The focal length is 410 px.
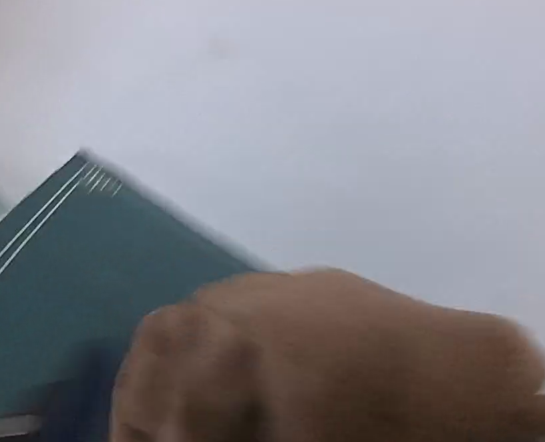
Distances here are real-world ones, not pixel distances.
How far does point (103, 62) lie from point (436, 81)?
23.26 inches

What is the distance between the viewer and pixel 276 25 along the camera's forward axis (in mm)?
634

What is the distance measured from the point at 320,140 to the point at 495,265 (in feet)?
1.549

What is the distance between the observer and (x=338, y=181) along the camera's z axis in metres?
0.739

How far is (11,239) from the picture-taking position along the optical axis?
1.407 ft

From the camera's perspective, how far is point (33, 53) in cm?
61.3

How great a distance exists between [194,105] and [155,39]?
13.6cm

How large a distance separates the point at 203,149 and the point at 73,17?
0.346 m

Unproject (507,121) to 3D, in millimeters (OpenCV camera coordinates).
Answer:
(459, -196, 686)

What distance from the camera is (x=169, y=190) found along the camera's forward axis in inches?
29.02

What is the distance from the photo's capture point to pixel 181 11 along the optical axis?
2.022 feet

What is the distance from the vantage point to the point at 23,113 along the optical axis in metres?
0.656

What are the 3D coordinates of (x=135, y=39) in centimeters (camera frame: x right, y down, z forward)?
(-22.9, -31.7, 62.8)

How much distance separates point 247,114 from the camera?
2.266 ft

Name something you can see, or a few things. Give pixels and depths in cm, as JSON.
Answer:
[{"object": "teal table cover", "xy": [5, 314], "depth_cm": 34.4}]
